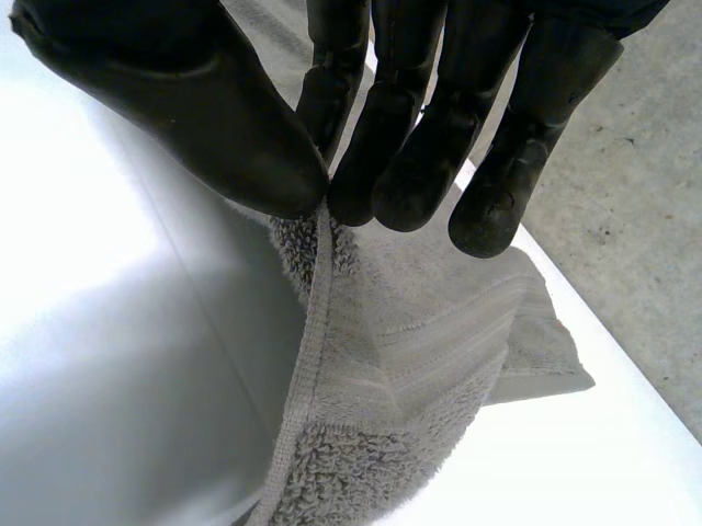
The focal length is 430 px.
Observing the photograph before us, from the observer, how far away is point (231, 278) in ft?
0.656

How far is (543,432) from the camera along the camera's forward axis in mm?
306

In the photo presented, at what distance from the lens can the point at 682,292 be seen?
51.6 centimetres

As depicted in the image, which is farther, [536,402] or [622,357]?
[622,357]

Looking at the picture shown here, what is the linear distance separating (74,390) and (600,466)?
0.363 m

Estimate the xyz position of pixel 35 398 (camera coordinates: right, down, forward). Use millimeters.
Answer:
(-96, 43, 132)

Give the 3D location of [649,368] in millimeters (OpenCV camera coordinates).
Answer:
(385, 139, 544)

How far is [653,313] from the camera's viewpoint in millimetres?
537

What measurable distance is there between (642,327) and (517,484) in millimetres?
405

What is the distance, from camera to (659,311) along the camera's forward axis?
533 mm

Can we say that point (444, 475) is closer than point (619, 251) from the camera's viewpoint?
Yes

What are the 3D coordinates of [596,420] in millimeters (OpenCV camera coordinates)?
(218, 141, 375)

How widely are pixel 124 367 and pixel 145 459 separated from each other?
0.032 meters

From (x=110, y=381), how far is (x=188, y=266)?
0.060 metres

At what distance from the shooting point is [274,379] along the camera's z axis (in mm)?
183

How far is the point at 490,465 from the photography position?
0.248 metres

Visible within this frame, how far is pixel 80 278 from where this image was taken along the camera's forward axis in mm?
161

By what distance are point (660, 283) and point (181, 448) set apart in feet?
1.927

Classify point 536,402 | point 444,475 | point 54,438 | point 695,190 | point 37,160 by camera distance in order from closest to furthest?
point 54,438
point 37,160
point 444,475
point 536,402
point 695,190

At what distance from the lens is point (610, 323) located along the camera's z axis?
56.7 cm

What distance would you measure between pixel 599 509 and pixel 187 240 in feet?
1.048

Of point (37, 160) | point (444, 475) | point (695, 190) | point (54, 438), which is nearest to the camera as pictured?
point (54, 438)

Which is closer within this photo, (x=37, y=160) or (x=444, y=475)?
(x=37, y=160)
